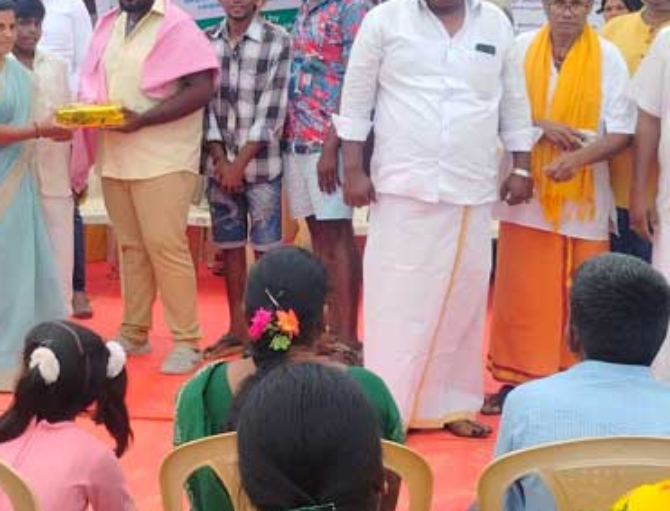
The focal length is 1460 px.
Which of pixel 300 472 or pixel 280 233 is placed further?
pixel 280 233

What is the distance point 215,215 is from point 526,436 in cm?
364

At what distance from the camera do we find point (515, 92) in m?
5.70

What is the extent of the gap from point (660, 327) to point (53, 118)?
3.59 m

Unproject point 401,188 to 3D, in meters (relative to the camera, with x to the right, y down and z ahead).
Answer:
(0.25, -0.25, 5.60)

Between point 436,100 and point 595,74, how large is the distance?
78 cm

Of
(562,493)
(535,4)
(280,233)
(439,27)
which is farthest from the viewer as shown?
(535,4)

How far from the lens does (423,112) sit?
5.54m

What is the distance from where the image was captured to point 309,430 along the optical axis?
202cm

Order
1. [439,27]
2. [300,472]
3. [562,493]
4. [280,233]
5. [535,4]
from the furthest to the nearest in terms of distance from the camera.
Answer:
[535,4]
[280,233]
[439,27]
[562,493]
[300,472]

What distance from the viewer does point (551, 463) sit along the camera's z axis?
2.91 metres

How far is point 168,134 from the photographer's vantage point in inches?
256

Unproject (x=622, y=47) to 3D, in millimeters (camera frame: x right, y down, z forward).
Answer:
(1233, -894, 6346)

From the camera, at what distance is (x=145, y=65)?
253 inches

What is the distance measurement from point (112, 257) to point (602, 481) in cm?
615

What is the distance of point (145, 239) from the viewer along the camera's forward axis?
260 inches

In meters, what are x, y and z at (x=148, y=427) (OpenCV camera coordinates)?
(-0.75, 0.69, 5.92)

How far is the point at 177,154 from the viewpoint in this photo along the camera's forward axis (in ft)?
21.3

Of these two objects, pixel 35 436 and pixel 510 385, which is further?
pixel 510 385

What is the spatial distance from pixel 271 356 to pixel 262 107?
335 cm

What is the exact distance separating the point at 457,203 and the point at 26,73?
6.73ft

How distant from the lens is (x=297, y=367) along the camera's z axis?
2.12 meters

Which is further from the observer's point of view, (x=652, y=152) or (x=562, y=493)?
(x=652, y=152)
